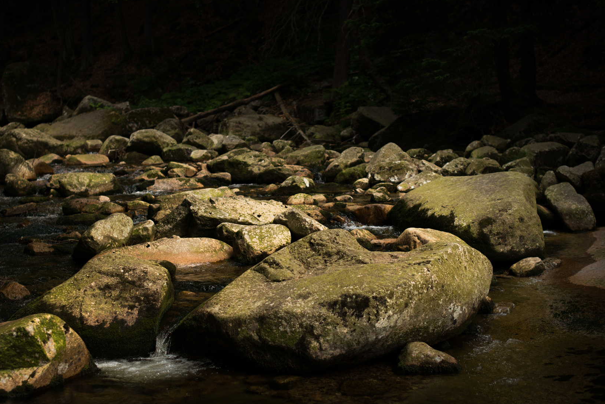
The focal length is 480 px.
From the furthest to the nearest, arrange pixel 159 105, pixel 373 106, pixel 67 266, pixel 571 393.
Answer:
pixel 159 105 → pixel 373 106 → pixel 67 266 → pixel 571 393

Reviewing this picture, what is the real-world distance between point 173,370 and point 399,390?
156 centimetres

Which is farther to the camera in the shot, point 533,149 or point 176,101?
point 176,101

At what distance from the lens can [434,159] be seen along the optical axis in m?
10.9

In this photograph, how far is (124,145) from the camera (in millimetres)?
14021

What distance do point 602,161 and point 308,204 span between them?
16.5 ft

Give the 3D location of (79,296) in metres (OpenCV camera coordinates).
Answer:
(-1.82, 0.78, 3.81)

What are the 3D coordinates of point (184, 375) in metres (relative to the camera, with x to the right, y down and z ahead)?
(-0.82, 1.20, 3.28)

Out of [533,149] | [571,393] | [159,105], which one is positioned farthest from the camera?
[159,105]

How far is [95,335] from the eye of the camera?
3627mm

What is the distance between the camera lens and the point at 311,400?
291 cm

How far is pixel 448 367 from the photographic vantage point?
3.21 m

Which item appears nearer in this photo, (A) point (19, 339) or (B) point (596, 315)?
(A) point (19, 339)

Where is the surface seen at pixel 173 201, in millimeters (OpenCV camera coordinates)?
(-1929, -14, 7040)

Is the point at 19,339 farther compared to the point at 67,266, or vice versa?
the point at 67,266

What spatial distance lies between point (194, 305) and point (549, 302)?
3.14 meters

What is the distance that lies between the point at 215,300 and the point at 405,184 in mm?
5966

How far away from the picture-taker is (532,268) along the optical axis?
5.05 meters

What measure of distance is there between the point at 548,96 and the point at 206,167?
33.2ft

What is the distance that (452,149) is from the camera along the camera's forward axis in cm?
1242

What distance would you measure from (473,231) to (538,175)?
3.85 metres

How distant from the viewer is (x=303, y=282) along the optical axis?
3.69 metres

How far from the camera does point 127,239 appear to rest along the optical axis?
581cm
